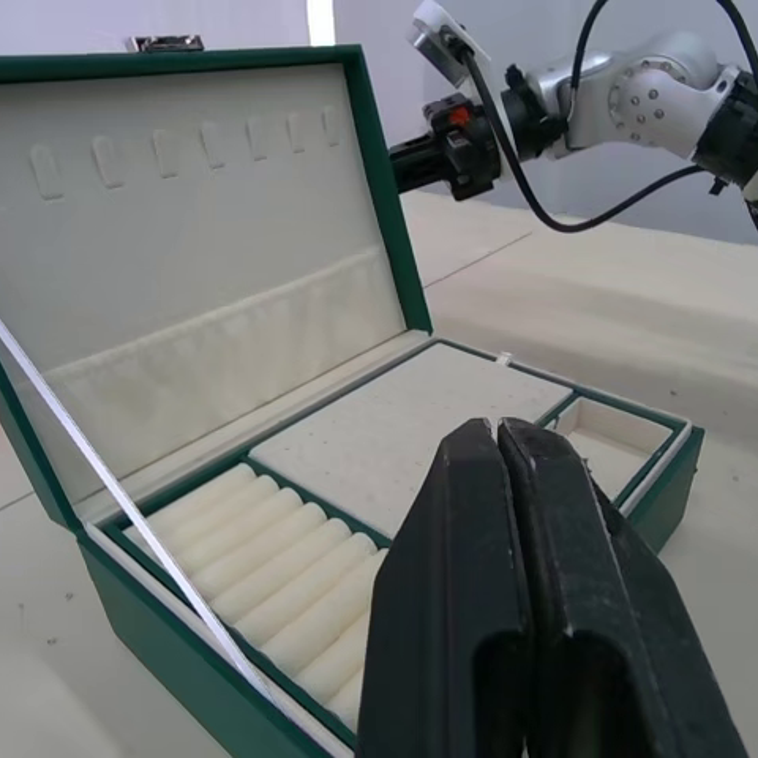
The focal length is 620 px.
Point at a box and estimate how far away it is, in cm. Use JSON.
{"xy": [172, 228], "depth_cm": 28.0}
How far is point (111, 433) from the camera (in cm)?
26.5
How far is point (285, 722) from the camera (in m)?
0.177
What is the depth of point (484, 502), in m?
0.069
